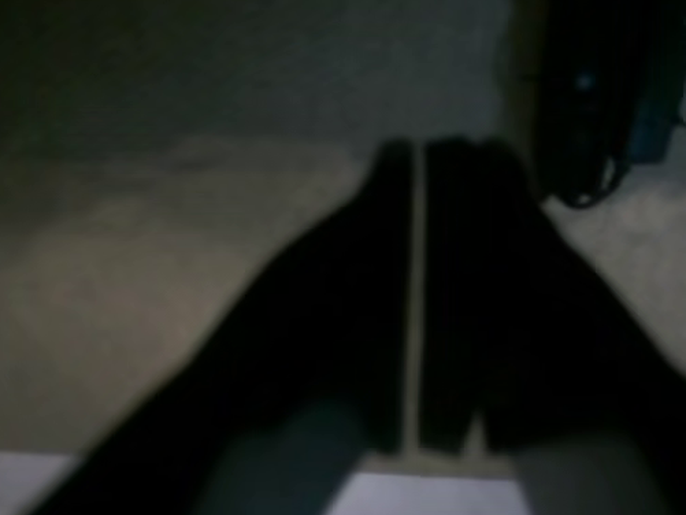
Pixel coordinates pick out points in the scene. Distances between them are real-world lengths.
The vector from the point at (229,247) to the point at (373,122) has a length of 20.4cm.
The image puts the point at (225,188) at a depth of 70.2cm.
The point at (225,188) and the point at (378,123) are 16.1cm apart.
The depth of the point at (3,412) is 98.0cm.
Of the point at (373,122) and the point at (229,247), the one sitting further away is the point at (229,247).
